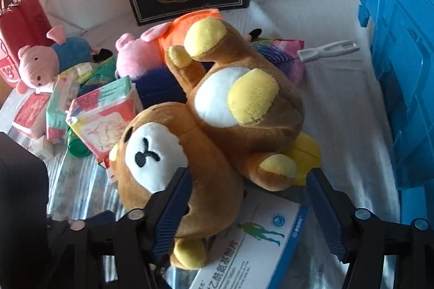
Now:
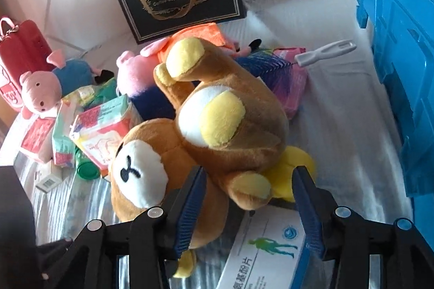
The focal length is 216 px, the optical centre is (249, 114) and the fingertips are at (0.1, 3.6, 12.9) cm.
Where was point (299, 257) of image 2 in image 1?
[285, 245]
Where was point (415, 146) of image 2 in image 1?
[407, 141]
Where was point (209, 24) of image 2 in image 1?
[211, 11]
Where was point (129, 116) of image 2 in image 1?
[133, 97]
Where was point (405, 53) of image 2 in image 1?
[402, 52]
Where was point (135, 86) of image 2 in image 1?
[135, 71]
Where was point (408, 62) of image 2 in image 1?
[406, 61]
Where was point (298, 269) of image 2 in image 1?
[283, 257]
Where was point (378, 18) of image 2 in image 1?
[380, 18]
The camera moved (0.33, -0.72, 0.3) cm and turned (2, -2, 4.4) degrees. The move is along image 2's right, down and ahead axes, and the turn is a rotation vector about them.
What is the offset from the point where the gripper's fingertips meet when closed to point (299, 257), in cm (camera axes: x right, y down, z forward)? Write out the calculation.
Match in image 1: (285, 245)
Lens distortion: too large to triangulate
Depth ~ 15.3 cm
Right of the camera ~ 4.4 cm
Down from the camera ~ 12.4 cm
Offset = (right, down, depth) - fingertips = (4.4, 12.4, 15.3) - (0.1, 3.6, 12.9) = (4.3, 8.8, 2.4) cm
Between the fingers? no
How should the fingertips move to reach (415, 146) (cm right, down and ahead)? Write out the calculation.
Match in image 1: (407, 141)
Lens distortion: too large to triangulate
Depth ~ 11.5 cm
Right of the camera ~ 11.5 cm
Down from the camera ~ 2.3 cm
Offset = (right, down, depth) - fingertips = (11.5, 2.3, 11.5) - (0.1, 3.6, 12.9) = (11.4, -1.3, -1.4) cm
Between the fingers? no
